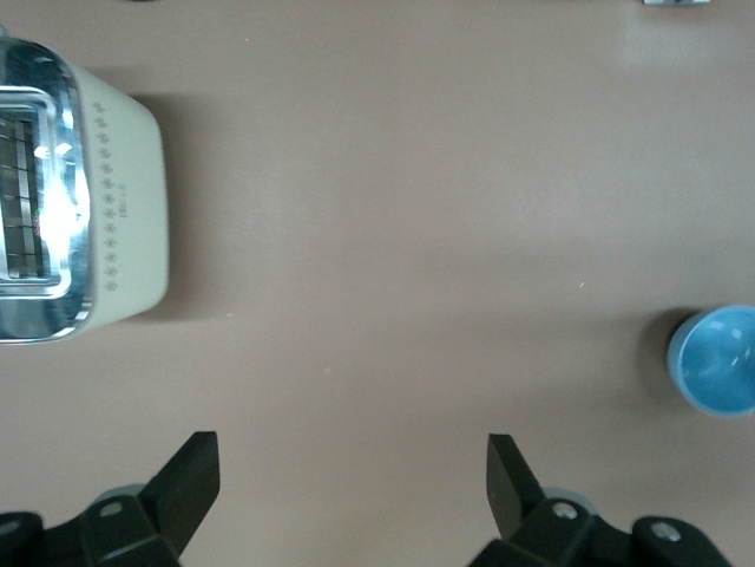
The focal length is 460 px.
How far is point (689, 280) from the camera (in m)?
0.588
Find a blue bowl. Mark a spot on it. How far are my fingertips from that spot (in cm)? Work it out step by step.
Where the fingertips would meet: at (352, 461), depth ≈ 16.4 cm
Blue bowl: at (711, 349), depth ≈ 57.9 cm
Ahead = object depth − fingertip depth = 57.9 − 16.4 = 41.5 cm
Right of the fingertips ≈ 43.3 cm
Down from the fingertips ≈ 1.5 cm
Distance = √(ahead² + right² + down²) = √(41.5² + 43.3² + 1.5²) = 60.0 cm
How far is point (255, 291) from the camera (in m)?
0.568
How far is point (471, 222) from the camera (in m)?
0.569
